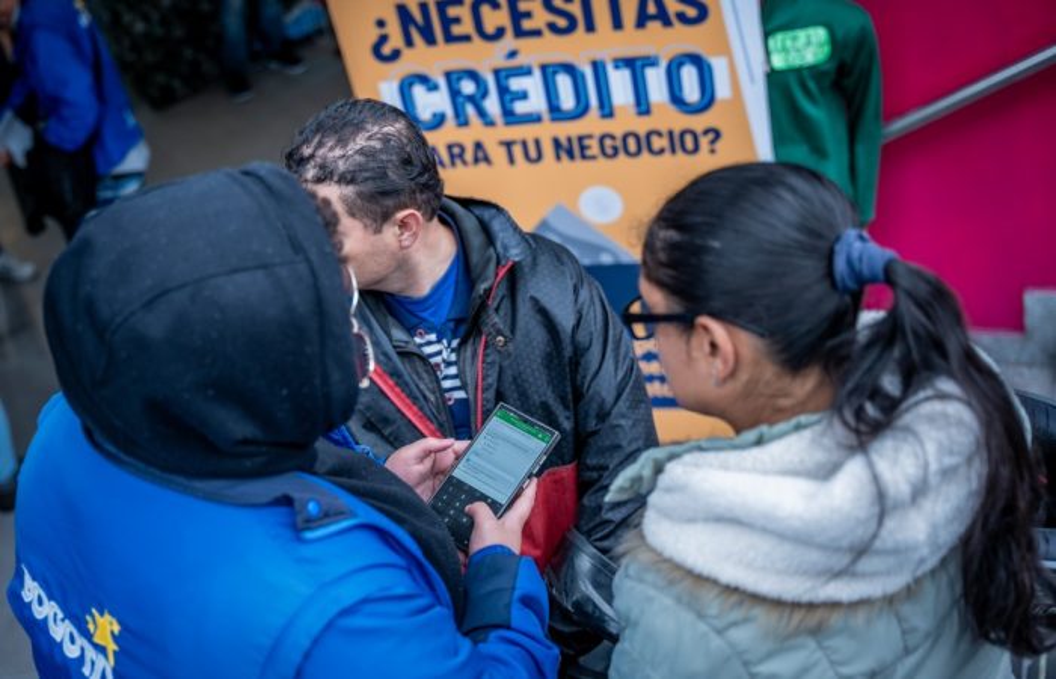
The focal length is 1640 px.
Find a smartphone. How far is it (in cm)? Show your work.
Location: (492, 468)
Edges: (445, 522), (536, 420)
Size in the image = sqrt((536 - 445)**2 + (522 - 420)**2) = 137 px
Physical size ~ 14.7 cm
Depth = focal length * physical size / size in the image = 1640 * 14.7 / 137 = 176.0 cm
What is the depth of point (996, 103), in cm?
242.7
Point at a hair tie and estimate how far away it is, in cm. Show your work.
Location: (859, 261)
Edges: (842, 291), (871, 239)
Size in the image = sqrt((871 - 842)**2 + (291 - 239)**2) = 60 px
Physical size ~ 4.7 cm
Depth = focal length * physical size / size in the image = 1640 * 4.7 / 60 = 128.5 cm
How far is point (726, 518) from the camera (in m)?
1.253
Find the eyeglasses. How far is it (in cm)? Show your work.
Location: (650, 320)
Edges: (620, 317), (768, 334)
Size in the image = sqrt((768 - 620)**2 + (334 - 317)**2) = 149 px
Physical size ~ 12.9 cm
Depth = focal length * physical size / size in the image = 1640 * 12.9 / 149 = 142.0 cm
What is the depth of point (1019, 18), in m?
2.325
